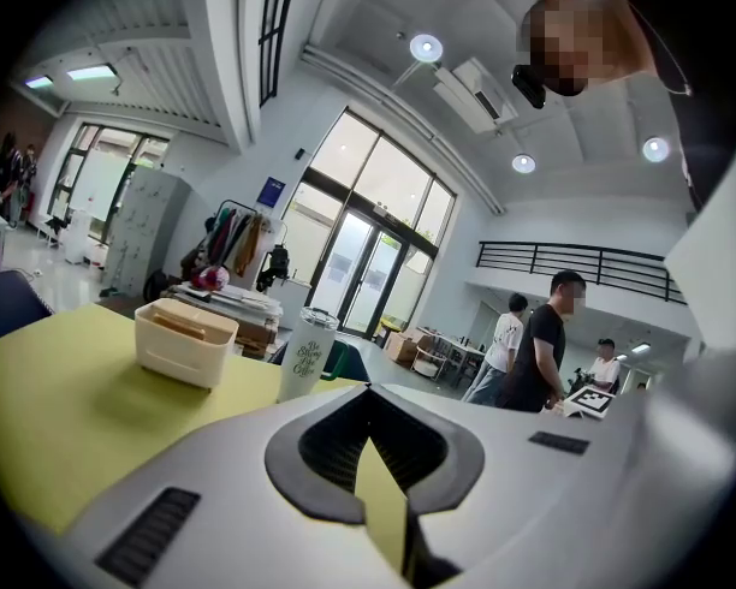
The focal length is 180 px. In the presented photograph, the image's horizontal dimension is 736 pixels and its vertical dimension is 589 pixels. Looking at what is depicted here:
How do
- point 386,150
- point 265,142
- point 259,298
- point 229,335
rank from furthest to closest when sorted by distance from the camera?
point 386,150 > point 265,142 > point 259,298 > point 229,335

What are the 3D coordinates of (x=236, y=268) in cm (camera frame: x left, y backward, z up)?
(171.9, -206.7, 34.3)

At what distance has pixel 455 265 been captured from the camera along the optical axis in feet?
14.59

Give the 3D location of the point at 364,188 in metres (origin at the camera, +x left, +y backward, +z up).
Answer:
(0.056, -3.442, 2.188)

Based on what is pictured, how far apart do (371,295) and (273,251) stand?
7.178 ft

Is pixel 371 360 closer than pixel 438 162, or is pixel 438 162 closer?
pixel 371 360

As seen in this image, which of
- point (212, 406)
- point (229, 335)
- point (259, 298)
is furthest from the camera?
point (259, 298)

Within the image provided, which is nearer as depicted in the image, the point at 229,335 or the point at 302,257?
the point at 229,335

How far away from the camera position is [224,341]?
1.114 ft

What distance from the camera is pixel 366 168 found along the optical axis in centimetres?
336.9

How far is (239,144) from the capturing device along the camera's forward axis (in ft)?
6.21

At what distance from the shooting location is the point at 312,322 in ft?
1.17

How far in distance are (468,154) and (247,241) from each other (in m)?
5.55

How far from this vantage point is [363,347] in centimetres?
338.8

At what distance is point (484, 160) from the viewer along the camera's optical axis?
4053mm

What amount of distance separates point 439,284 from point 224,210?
4.48 meters

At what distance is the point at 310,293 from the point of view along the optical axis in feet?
10.93

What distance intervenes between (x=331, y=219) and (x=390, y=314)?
2430 millimetres

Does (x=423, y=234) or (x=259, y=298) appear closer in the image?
(x=259, y=298)

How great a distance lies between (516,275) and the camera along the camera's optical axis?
3589mm

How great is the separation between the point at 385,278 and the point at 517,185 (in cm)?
493.5

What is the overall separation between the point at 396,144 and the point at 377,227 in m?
2.10

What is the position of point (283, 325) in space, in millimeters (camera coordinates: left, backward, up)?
(1334, -2694, -483)
